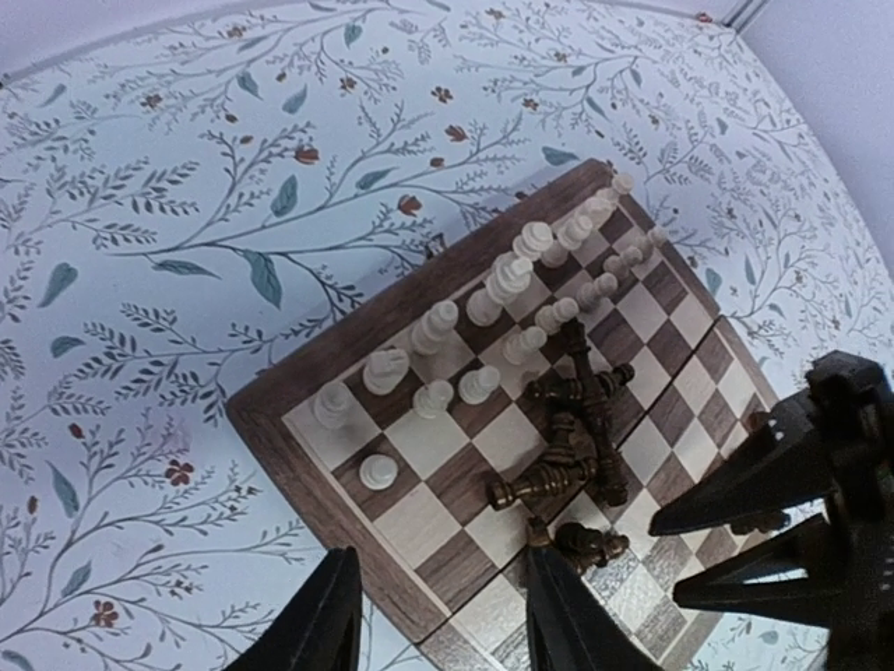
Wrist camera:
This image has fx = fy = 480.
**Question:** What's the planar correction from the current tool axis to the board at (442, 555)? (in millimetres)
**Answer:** 1 to the left, 95 down

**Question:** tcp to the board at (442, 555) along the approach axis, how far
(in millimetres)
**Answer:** 76

